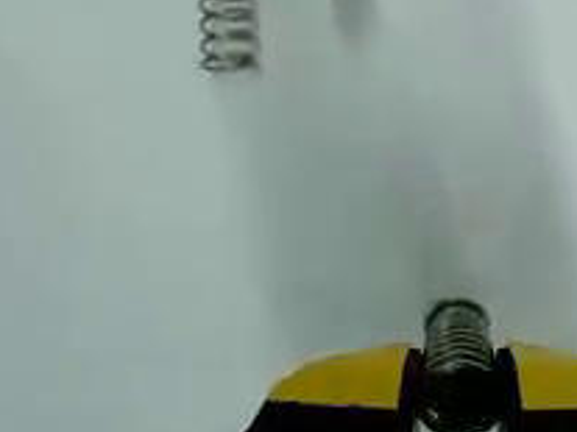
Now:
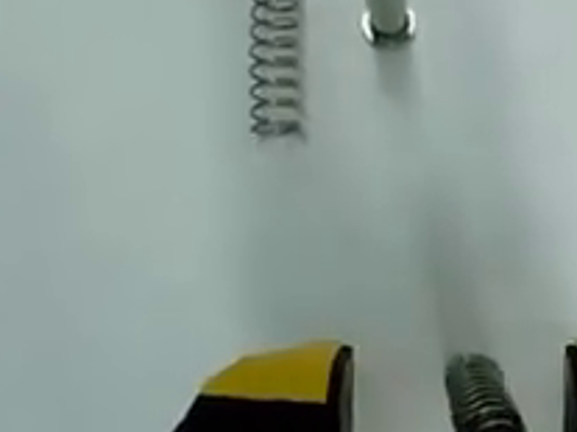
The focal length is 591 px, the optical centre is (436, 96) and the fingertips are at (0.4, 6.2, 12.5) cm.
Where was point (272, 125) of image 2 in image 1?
[223, 59]
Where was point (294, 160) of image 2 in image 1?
[248, 92]
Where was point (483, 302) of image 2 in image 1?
[459, 238]
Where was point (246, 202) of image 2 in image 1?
[203, 139]
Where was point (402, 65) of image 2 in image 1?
out of view
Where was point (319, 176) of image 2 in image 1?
[275, 108]
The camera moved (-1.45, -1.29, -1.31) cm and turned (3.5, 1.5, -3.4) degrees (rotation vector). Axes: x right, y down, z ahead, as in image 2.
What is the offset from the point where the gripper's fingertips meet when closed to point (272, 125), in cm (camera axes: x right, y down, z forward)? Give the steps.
Match in image 1: (223, 59)
Lens distortion: small
With the camera's turn undone = (223, 59) rotated by (-3.5, -1.5, 3.4) degrees = (207, 82)
Parallax in x = 207 − 272 = -65 px
Pixels from centre = 207 − 436 = -229 px
Depth = (focal length × move right − pixels from centre × move ahead) / parallax = (591 × (-1.45) − (-229) × (-1.31)) / (-65) = (-856.95 − 299.99) / (-65) = -1156.94 / (-65) = 17.8 cm
Right of the camera ≈ -5.1 cm
Down from the camera ≈ 0.9 cm
Offset = (right, down, depth) − fingertips = (-5.1, 0.9, 17.8) − (0.4, 6.2, 12.5) = (-5.5, -5.3, 5.3) cm
Is that point where the fingertips would close? no
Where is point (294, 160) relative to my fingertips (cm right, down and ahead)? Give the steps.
Match in image 1: (248, 92)
Lens distortion: small
With the camera's turn undone = (248, 92) rotated by (-3.5, -1.5, 3.4) degrees = (230, 117)
Parallax in x = 230 − 294 = -64 px
Pixels from centre = 230 − 436 = -206 px
Depth = (focal length × move right − pixels from centre × move ahead) / parallax = (591 × (-1.45) − (-206) × (-1.31)) / (-64) = (-856.95 − 269.86) / (-64) = -1126.81 / (-64) = 17.6 cm
Right of the camera ≈ -4.4 cm
Down from the camera ≈ 2.0 cm
Offset = (right, down, depth) − fingertips = (-4.4, 2.0, 17.6) − (0.4, 6.2, 12.5) = (-4.8, -4.2, 5.1) cm
Is that point where the fingertips would close? no
